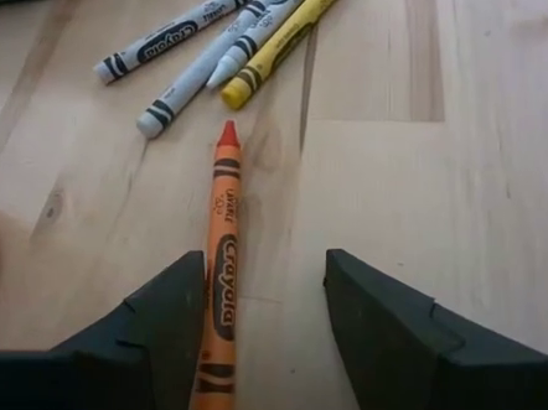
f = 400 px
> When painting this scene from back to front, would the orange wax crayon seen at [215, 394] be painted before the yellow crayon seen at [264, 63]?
no
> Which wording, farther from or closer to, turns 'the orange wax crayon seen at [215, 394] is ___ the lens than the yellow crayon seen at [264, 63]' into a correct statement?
closer to
